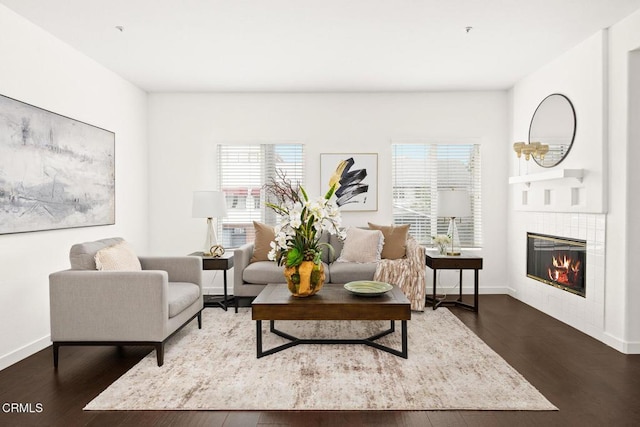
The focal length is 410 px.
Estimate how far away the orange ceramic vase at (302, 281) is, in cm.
324.1
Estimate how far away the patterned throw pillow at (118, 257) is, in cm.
334.5
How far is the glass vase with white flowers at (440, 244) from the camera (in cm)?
489.8
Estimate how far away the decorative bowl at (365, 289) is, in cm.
335.9
